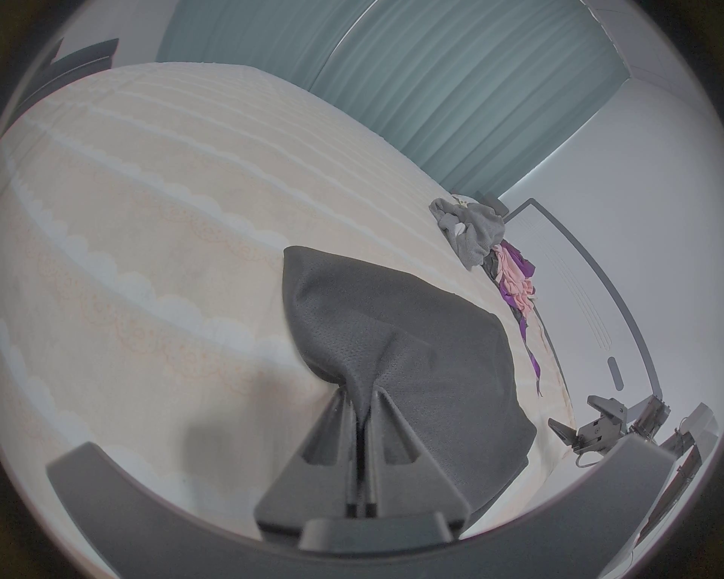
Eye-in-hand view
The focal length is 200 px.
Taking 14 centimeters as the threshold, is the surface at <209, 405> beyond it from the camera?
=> No.
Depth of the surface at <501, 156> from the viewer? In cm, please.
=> ~115.8 centimeters.
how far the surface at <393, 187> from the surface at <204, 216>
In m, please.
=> ~0.382 meters.
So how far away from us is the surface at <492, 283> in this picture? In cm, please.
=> ~50.4 centimeters.
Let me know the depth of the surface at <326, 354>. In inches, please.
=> ~3.9 inches.
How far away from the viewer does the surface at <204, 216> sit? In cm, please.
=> ~10.8 centimeters.
